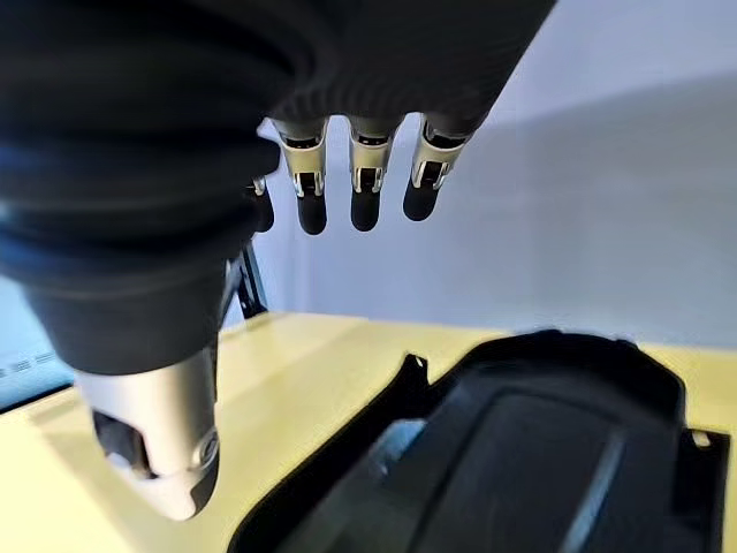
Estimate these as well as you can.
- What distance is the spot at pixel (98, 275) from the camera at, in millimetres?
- Approximately 54 millimetres
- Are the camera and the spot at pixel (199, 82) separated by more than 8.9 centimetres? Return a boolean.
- False
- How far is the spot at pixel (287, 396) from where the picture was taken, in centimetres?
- Approximately 43.2 centimetres
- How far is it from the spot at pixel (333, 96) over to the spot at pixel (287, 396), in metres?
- Approximately 0.400 metres
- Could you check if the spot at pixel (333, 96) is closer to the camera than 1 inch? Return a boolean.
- False
